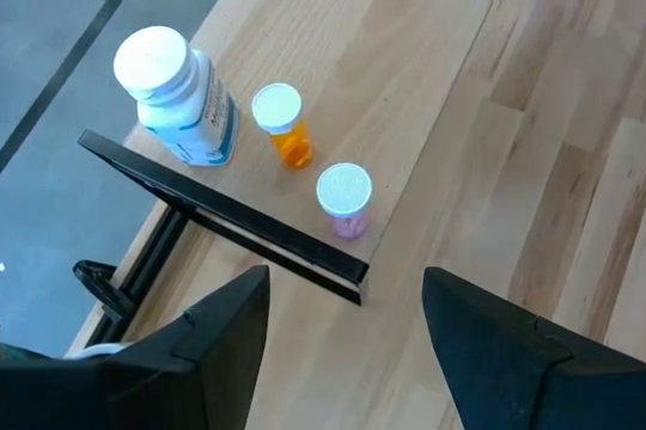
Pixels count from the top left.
<question>From the camera's view, is the white bottle @ (x=166, y=96) to the right of my hand? (Y/N)</question>
<answer>N.</answer>
<question>Considering only the image's vertical axis, to reach the pink vial @ (x=346, y=197), which way does the white bottle @ (x=166, y=96) need to move?</question>
<answer>Down.</answer>
<question>Horizontal position check: is the white bottle @ (x=166, y=96) right or left of the pink vial @ (x=346, y=197) in the image?</question>
<answer>Left.</answer>
<question>To get to the white bottle @ (x=166, y=96), must the orange vial @ (x=282, y=124) move right or left in the picture?</question>
<answer>Left.</answer>
<question>Relative to the photo, should the orange vial @ (x=282, y=124) be pushed down or up so it arrives at the pink vial @ (x=346, y=197)?</question>
<answer>Down.</answer>
